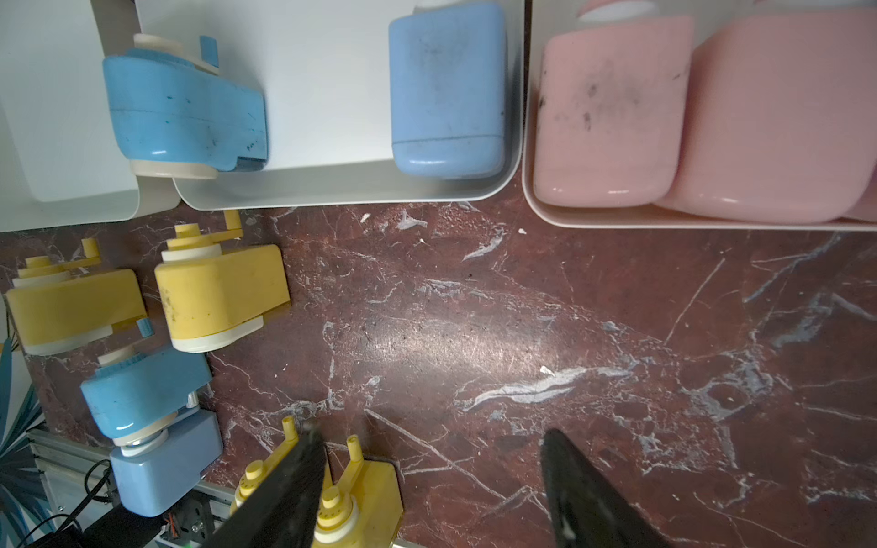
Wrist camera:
### If I pad the canvas so the light blue pencil sharpener at (190, 130) ends up centred, which side needs the extra padding, left or right?
Left.

### Is the light blue pencil sharpener at (190, 130) closer to the image's left edge than to its right edge?
Yes.

